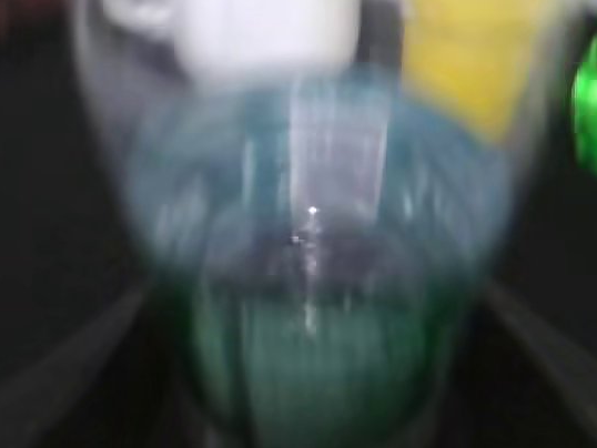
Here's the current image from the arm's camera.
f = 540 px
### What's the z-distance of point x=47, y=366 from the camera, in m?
~0.083 m

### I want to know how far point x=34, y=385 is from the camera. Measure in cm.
~7.8 cm

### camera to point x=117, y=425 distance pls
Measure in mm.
~90 mm

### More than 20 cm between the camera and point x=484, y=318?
No

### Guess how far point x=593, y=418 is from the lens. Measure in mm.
~68 mm

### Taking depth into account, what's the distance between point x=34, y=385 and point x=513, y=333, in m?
~0.072 m

